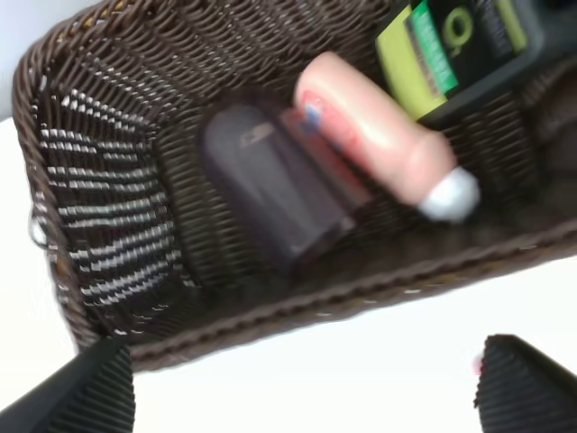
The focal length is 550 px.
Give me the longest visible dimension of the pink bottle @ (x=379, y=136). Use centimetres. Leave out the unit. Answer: 12.1
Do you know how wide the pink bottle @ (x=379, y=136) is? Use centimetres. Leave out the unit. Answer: 3.7
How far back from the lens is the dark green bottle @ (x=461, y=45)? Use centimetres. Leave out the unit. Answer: 24.8
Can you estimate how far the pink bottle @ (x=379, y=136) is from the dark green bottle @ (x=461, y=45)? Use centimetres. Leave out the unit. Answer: 6.2
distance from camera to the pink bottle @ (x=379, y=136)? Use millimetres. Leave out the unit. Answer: 290
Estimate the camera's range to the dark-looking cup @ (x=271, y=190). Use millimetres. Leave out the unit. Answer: 310
